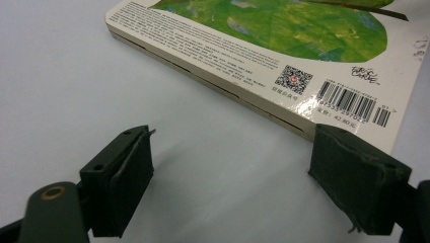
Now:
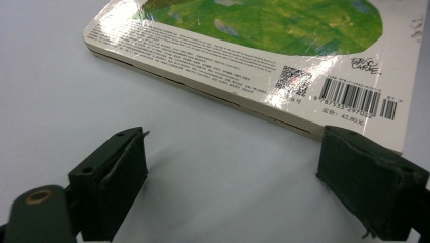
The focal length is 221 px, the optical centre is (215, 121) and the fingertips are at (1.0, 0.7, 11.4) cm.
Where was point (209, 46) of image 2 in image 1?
[219, 39]
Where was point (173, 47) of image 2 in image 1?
[186, 36]
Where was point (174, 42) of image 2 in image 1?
[187, 32]
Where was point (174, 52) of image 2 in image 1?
[186, 41]
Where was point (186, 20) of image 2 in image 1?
[201, 15]
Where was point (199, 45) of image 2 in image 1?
[209, 37]
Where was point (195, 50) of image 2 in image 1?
[205, 41]
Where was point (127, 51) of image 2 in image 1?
[142, 35]
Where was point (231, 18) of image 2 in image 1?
[244, 18]
